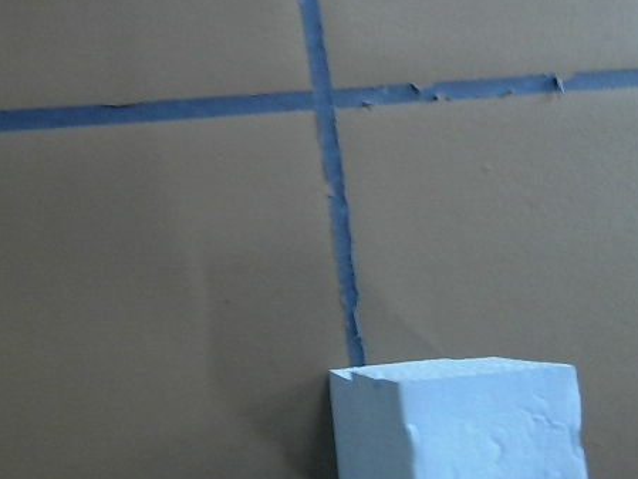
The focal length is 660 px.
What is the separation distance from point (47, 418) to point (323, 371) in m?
0.12

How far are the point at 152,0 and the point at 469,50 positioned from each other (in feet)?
0.53

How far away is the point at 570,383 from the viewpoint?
22.2cm

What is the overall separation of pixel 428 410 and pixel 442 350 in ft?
0.38

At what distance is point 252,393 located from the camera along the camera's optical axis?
12.14 inches

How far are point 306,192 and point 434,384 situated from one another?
0.13 m

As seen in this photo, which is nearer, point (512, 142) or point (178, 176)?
point (178, 176)

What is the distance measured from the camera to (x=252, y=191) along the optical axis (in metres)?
0.32

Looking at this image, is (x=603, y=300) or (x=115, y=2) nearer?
(x=115, y=2)

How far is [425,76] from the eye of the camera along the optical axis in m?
0.34

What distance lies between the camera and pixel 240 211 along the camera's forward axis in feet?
1.03

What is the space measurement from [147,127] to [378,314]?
142 mm

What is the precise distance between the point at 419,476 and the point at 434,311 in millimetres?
126

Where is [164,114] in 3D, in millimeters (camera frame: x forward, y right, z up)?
(311, -73, 59)

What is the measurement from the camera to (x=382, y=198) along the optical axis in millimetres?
327

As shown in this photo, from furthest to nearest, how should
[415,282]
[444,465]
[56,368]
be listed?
[415,282], [56,368], [444,465]

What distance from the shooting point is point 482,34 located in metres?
0.34

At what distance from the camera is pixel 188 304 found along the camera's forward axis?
0.31 metres

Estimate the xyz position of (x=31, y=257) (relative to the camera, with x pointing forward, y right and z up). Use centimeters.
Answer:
(29.6, -12.9, -0.8)

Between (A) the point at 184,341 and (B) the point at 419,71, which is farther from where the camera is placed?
(B) the point at 419,71

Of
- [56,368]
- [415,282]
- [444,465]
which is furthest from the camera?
[415,282]

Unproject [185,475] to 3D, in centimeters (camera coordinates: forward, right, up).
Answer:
(30.0, -6.0, -10.6)

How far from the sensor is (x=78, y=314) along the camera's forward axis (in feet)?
0.98
